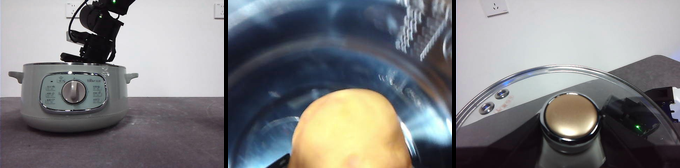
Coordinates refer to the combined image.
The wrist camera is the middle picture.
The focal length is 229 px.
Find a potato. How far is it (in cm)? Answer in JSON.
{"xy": [347, 162], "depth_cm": 8.7}
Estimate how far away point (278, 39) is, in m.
0.141
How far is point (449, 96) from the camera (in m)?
0.126
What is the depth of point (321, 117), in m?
0.098
